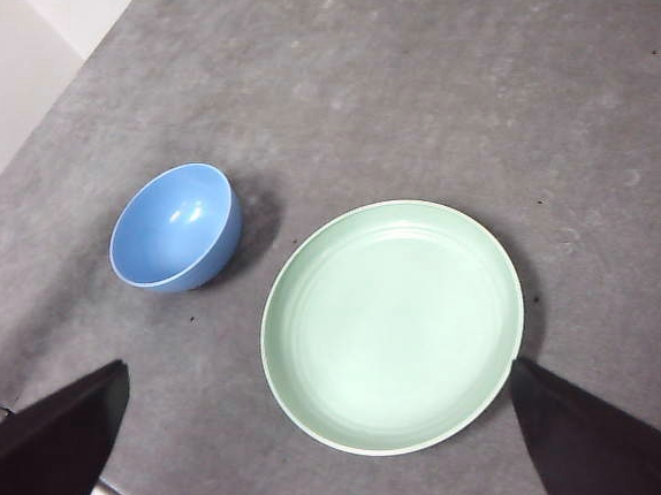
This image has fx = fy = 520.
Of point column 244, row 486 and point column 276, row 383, point column 244, row 486 is lower.
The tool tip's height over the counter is 0.255 metres.
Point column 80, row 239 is 0.000 metres above the counter.
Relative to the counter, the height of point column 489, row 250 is 0.022 metres.
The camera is 0.366 metres above the counter.
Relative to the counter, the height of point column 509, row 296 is 0.020 metres.
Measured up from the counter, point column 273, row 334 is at 0.021 metres.
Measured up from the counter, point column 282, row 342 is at 0.015 metres.
